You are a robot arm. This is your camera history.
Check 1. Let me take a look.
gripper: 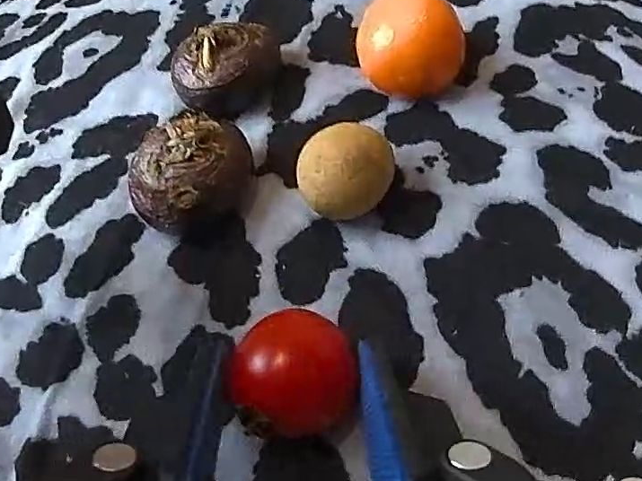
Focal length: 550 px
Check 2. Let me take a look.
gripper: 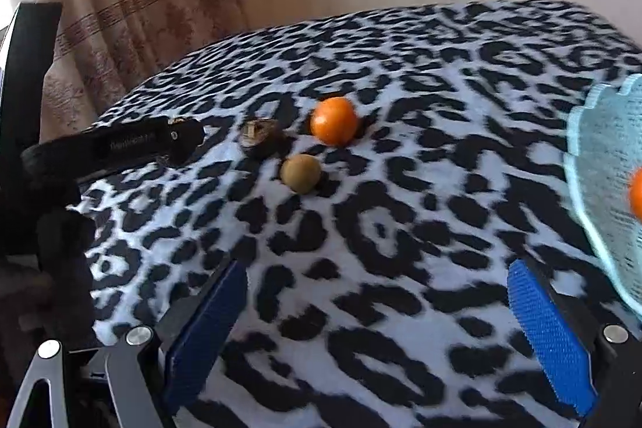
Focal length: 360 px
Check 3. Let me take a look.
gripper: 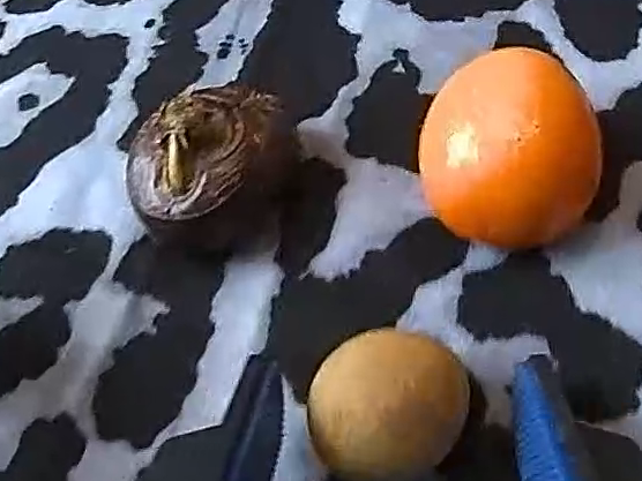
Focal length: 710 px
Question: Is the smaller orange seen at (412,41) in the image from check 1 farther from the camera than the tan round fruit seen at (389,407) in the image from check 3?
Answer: yes

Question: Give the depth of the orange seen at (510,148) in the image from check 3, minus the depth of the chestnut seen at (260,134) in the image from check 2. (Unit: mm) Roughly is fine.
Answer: -157 mm

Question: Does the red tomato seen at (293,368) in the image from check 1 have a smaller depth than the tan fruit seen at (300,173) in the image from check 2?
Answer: yes

